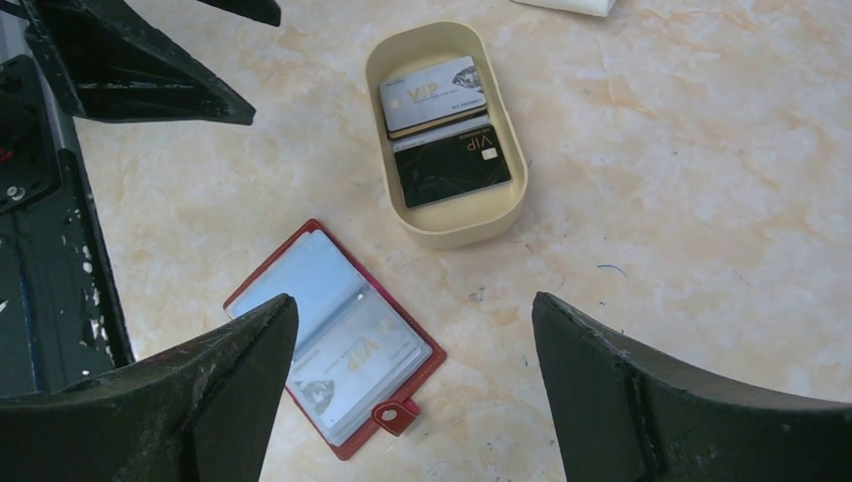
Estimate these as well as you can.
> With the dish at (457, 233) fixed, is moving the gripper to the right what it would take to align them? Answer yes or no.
yes
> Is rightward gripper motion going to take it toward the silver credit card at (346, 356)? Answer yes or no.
no
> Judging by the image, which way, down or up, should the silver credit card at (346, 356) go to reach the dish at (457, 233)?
up
